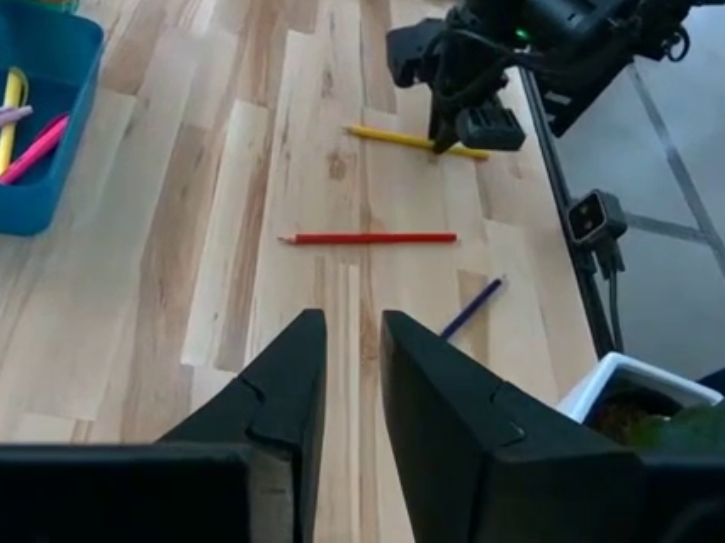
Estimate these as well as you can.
**Question:** If this image were shown on a transparent display and viewed from its front, is the dark blue pencil at x=471, y=307 to the left or right of the red pencil at x=304, y=238?
**Answer:** right

**Question:** Sweeping the red pencil at x=304, y=238 closer to the dark blue pencil at x=471, y=307: fingers go on which side of the red pencil at x=304, y=238, left or right, in the camera view?
**Answer:** left

